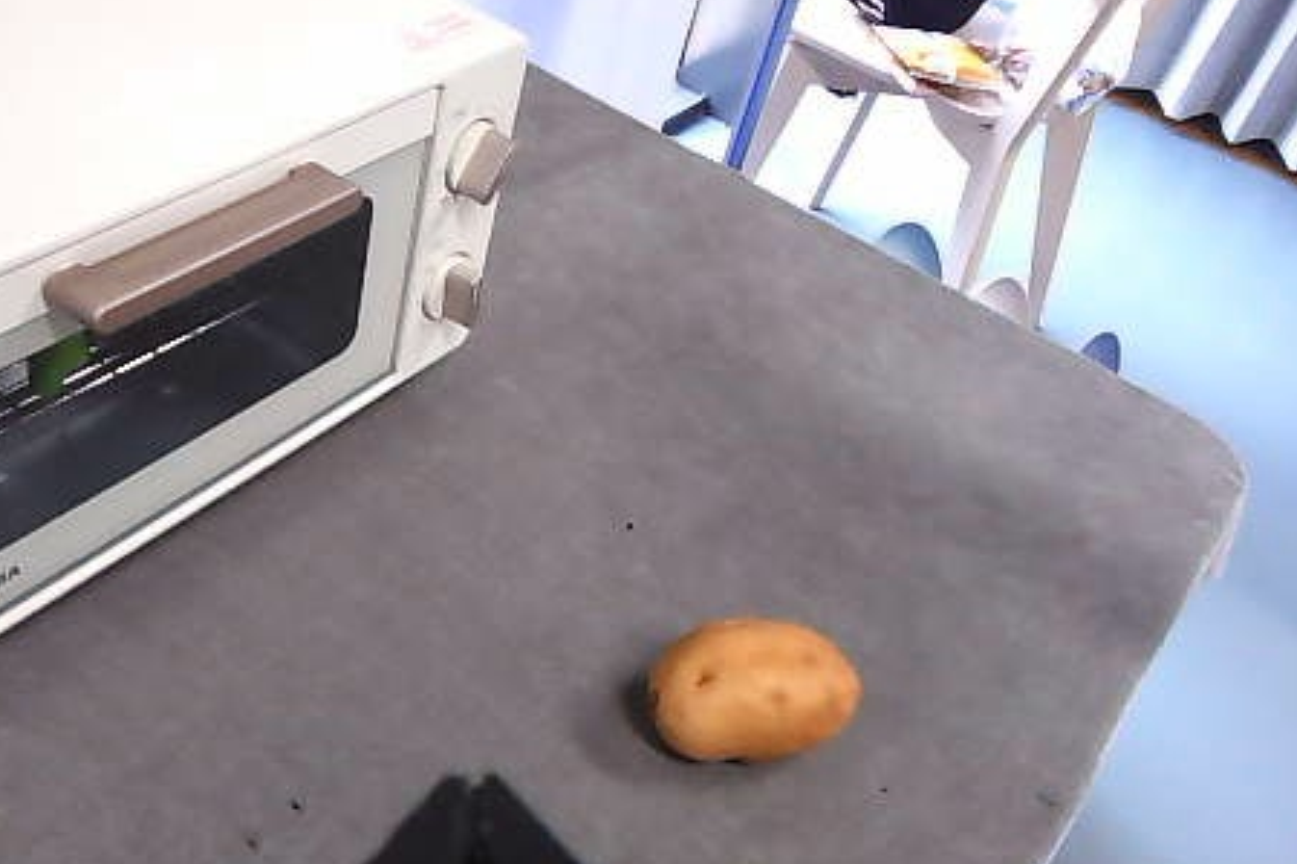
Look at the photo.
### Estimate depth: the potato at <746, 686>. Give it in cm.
That's 56 centimetres.

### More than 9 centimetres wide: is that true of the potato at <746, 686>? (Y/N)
N

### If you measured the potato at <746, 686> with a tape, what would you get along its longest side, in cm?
Approximately 9 centimetres.

